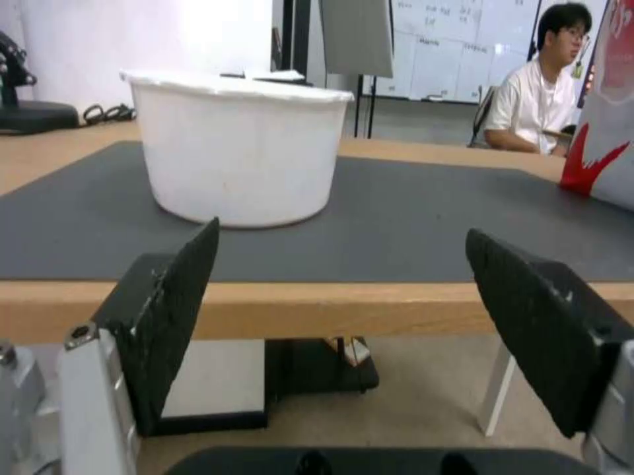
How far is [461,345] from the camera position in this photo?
1539 millimetres

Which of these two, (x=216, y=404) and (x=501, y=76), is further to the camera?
(x=501, y=76)

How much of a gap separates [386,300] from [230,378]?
91.5 centimetres

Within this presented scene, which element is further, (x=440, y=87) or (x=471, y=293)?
(x=440, y=87)

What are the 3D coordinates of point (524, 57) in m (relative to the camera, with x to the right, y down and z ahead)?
(1.866, -1.232, 2.843)

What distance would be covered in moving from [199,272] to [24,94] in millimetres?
867

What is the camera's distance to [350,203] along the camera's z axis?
391 millimetres

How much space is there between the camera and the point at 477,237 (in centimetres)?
11.9

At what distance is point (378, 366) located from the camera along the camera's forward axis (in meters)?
1.36

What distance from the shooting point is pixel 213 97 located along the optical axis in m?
0.24

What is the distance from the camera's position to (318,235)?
1.006 feet

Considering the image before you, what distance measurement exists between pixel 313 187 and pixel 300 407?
98.0cm

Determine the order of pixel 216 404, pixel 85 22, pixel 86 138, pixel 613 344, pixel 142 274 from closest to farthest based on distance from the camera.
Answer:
pixel 613 344, pixel 142 274, pixel 86 138, pixel 85 22, pixel 216 404

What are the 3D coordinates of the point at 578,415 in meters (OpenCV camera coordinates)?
(0.065, 0.033, 0.078)

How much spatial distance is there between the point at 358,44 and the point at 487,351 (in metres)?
1.40

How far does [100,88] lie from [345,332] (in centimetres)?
79.0

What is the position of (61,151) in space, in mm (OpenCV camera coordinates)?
(-374, -96, 459)

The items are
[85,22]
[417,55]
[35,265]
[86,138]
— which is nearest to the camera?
[35,265]

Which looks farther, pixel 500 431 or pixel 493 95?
pixel 493 95

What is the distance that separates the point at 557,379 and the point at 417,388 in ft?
4.33

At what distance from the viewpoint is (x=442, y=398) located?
1261 mm

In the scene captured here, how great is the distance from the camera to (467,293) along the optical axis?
0.25 meters

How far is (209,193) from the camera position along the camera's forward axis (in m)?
0.28
